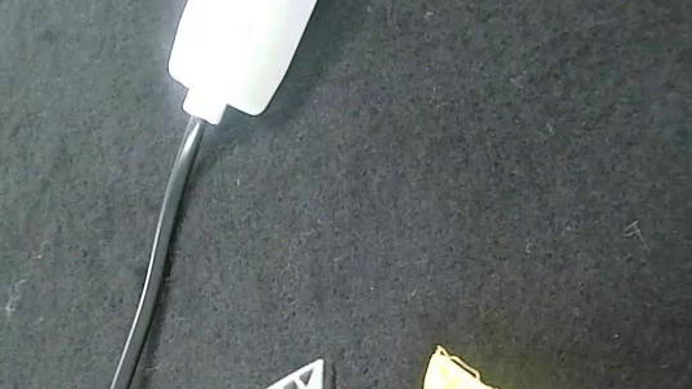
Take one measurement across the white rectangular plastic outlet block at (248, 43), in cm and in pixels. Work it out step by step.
Physical size ≈ 3.4 cm
Edges: (182, 16), (290, 61)
Size in the image = sqrt((290 - 182)^2 + (61 - 16)^2) = 117 px
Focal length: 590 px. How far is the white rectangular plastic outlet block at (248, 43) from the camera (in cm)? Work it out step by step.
Distance = focal length * physical size / size in the image = 590 * 3.4 / 117 = 17.1 cm
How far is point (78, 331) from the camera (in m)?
0.195
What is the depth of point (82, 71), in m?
0.217
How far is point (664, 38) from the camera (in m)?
0.147
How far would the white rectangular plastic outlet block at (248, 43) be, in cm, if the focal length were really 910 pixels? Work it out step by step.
Distance = focal length * physical size / size in the image = 910 * 3.4 / 117 = 26.4 cm
